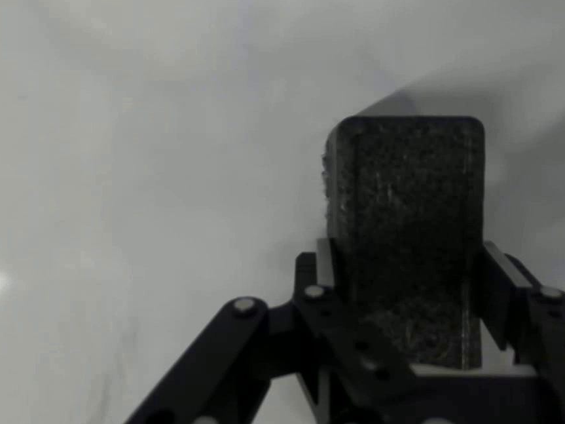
Query: How far off is the eraser at [408, 188] from point [194, 74]?
Result: 10.1 cm.
Query: camera to the eraser at [408, 188] distance pls
Result: 14.7 cm.
Query: Point [522, 10] — depth?
Result: 17.0 cm.
Query: what depth is point [234, 52] at
Result: 18.1 cm.
Query: Which one is farther, camera-wise: point [416, 276] or point [312, 99]?
Result: Point [312, 99].
Query: Check which of point [243, 122] and point [357, 232] is farther from the camera.
Result: Point [243, 122].
